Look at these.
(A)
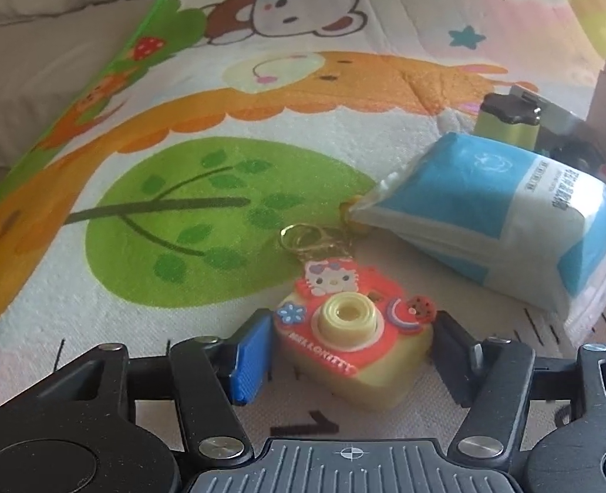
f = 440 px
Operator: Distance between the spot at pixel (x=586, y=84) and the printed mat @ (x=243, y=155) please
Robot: 375mm.
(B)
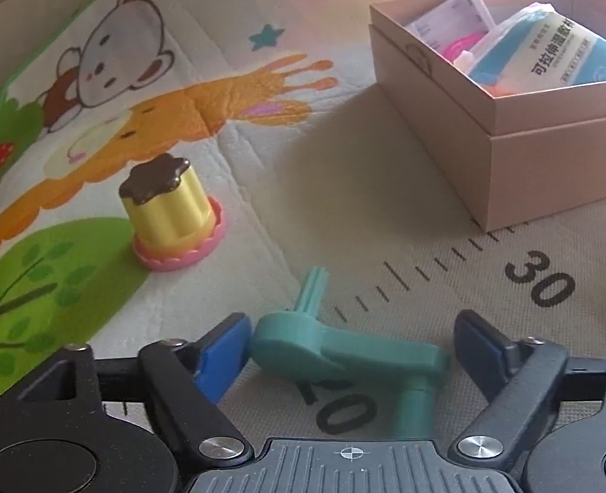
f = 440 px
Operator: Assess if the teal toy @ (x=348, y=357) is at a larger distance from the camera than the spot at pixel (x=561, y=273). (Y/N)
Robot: N.
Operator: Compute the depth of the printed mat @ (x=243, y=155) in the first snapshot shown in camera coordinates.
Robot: 265mm.
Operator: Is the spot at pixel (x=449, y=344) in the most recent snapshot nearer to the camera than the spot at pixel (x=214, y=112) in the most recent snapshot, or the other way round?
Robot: The spot at pixel (x=449, y=344) in the most recent snapshot.
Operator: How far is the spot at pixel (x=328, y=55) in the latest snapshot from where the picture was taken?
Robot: 409mm.
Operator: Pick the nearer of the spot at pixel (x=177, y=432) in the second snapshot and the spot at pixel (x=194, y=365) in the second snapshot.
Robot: The spot at pixel (x=177, y=432) in the second snapshot.
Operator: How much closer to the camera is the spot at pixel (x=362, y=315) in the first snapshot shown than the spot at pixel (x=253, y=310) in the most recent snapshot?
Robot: 62mm.
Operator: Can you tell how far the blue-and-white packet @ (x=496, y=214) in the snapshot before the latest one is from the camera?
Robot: 163mm.
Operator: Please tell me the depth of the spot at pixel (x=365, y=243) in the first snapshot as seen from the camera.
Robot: 207mm.
